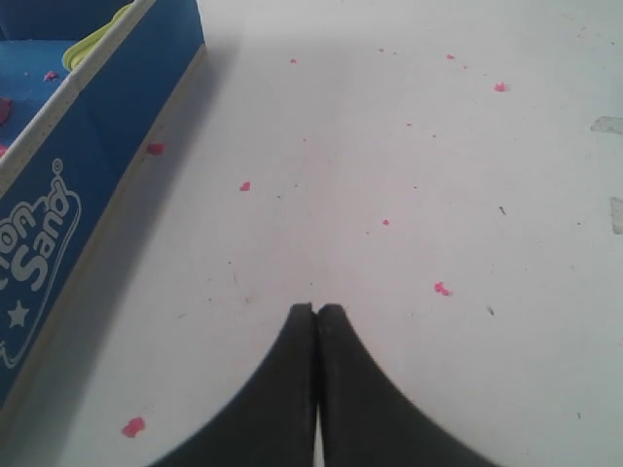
**Question:** Which sits further from the lens, the surface at 588,37 or the blue sand box at pixel 69,194?
a) the surface at 588,37 b) the blue sand box at pixel 69,194
**Answer:** a) the surface at 588,37

**Question:** Please tell me the depth of the surface at 611,51 as seen from the camera.
a) 125 centimeters b) 45 centimeters c) 74 centimeters
**Answer:** b) 45 centimeters

**Question:** How far away from the viewer does the surface at 160,396 sit?
a) 16 centimeters b) 23 centimeters
**Answer:** b) 23 centimeters

**Question:** Which of these two is further from the camera: the surface at 273,170, the surface at 204,266?
a) the surface at 273,170 b) the surface at 204,266
**Answer:** a) the surface at 273,170

**Question:** Say whether the surface at 598,328 is located less than 50 centimeters from the camera that shot this.
a) Yes b) No
**Answer:** a) Yes

